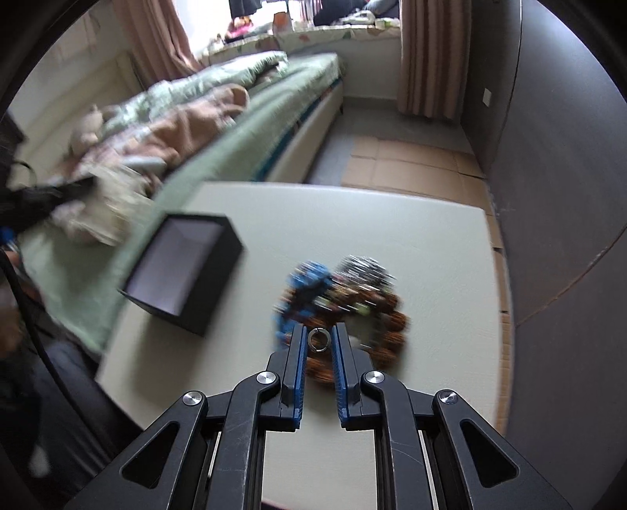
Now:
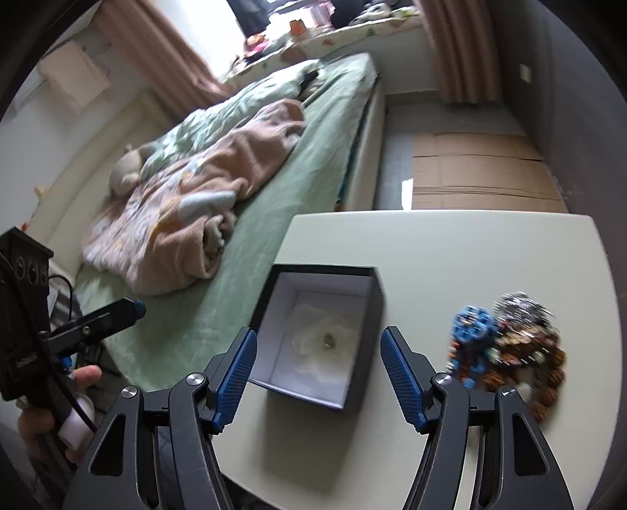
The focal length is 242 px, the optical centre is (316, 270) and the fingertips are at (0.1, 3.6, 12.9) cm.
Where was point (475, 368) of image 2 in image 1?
[300, 313]
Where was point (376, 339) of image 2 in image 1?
[228, 280]
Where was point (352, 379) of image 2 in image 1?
[189, 297]
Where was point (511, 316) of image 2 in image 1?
[348, 273]
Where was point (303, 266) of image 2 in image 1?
[183, 216]
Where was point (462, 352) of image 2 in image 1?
[296, 297]
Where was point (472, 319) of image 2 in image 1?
[307, 270]
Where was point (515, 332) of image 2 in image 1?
[346, 286]
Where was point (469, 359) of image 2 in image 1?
[298, 304]
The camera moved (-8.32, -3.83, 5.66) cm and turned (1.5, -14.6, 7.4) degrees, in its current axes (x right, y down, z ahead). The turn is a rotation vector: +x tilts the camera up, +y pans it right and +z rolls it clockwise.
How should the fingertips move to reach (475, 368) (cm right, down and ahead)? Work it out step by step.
Match in image 1: (300, 313)
Lens distortion: too large to triangulate
Estimated depth ~ 15.5 cm
Right of the camera ~ 13.0 cm
Down from the camera ~ 8.1 cm
From the fingertips = (right, down, depth) - fingertips = (13.0, 8.1, 15.5) - (0.1, 3.6, 12.9) = (12.9, 4.5, 2.6) cm
Between the fingers? no
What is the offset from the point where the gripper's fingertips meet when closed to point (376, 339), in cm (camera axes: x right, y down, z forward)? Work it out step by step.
Match in image 1: (228, 280)
Lens distortion: too large to triangulate
Estimated depth ~ 21.1 cm
Right of the camera ~ 5.5 cm
Down from the camera ~ 6.4 cm
From the fingertips = (right, down, depth) - fingertips = (5.5, 6.4, 21.1) - (0.1, 3.6, 12.9) = (5.4, 2.8, 8.2) cm
Between the fingers? no
